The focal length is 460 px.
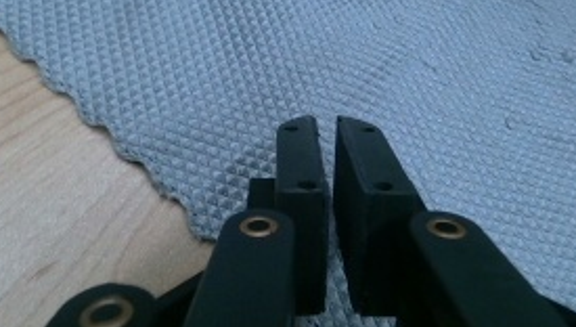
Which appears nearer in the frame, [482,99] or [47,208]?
[47,208]

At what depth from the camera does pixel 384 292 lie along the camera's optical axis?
0.077 m

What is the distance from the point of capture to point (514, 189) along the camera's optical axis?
107 millimetres

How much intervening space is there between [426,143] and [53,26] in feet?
0.332

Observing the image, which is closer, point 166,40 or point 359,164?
point 359,164

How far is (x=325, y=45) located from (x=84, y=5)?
0.064m

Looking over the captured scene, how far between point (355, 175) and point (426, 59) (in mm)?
65

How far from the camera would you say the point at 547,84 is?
13.4cm

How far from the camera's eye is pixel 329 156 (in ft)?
0.334

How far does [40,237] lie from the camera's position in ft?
0.318

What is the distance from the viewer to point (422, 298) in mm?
66

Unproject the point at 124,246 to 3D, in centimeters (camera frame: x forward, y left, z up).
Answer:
(10.0, 3.5, -1.8)

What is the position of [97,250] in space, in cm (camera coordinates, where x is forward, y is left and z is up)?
(9.8, 4.1, -1.9)

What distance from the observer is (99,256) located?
0.320ft

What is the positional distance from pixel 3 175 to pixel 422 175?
3.70 inches

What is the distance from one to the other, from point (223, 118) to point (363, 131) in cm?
3.2

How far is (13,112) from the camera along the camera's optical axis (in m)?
0.107

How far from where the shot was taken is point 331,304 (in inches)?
3.46

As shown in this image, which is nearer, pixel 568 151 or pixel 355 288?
pixel 355 288

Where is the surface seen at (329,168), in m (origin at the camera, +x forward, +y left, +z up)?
(0.101, -0.009, -0.001)

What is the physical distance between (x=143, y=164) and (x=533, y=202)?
9.1cm

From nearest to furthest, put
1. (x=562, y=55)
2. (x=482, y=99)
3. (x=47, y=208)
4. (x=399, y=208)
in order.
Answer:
(x=399, y=208)
(x=47, y=208)
(x=482, y=99)
(x=562, y=55)

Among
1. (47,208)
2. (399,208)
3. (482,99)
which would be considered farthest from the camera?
(482,99)
